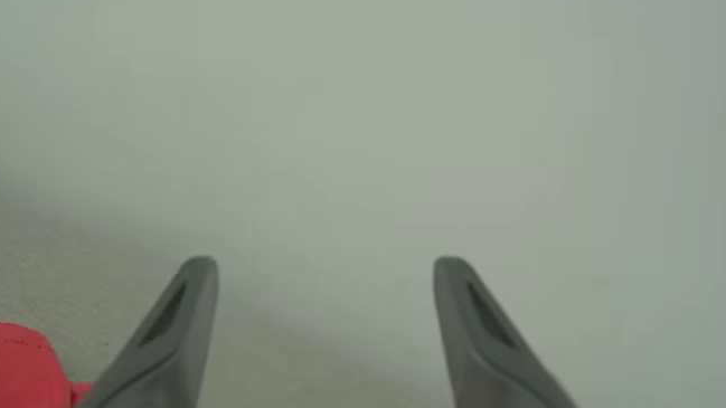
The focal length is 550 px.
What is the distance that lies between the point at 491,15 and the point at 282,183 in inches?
10.11

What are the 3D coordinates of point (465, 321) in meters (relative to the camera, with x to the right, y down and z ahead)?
(0.017, 0.019, 0.089)

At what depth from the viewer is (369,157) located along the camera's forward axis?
54.5cm

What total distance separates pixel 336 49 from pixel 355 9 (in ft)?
0.129

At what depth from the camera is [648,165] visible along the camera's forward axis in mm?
489

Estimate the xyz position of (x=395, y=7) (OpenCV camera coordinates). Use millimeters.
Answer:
(28, -175, 498)

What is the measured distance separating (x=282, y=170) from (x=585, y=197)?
29.4cm

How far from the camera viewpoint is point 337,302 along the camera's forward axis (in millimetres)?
605

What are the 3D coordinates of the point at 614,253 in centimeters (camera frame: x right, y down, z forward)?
(23.3, 4.6, 51.7)

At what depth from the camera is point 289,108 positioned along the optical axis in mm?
550

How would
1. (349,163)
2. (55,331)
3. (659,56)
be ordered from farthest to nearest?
1. (349,163)
2. (659,56)
3. (55,331)

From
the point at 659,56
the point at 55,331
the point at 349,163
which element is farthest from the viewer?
the point at 349,163

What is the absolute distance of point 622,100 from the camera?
47.8 cm

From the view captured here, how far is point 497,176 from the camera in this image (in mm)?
522

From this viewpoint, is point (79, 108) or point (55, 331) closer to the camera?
point (55, 331)

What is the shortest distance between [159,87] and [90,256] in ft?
0.743

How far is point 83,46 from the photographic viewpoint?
23.03 inches

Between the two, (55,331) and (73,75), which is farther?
(73,75)

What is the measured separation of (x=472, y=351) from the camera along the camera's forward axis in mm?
84

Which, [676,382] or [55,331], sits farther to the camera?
[676,382]

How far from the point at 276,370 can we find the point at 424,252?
0.772ft

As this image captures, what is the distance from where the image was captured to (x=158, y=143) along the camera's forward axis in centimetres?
59.9

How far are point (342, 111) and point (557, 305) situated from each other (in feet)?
0.937
